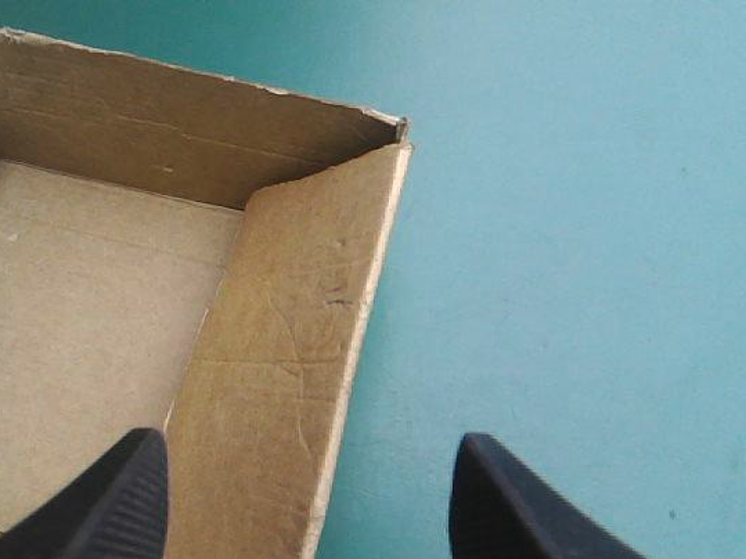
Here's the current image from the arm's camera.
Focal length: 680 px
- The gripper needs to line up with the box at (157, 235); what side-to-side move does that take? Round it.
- 7 centimeters left, more or less.
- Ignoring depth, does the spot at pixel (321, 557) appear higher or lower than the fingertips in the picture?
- In the picture, the spot at pixel (321, 557) appears lower than the fingertips.
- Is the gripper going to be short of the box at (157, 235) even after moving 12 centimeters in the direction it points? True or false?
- true
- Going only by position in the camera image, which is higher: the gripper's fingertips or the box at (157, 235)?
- In the camera image, the box at (157, 235) appears higher than the gripper's fingertips.
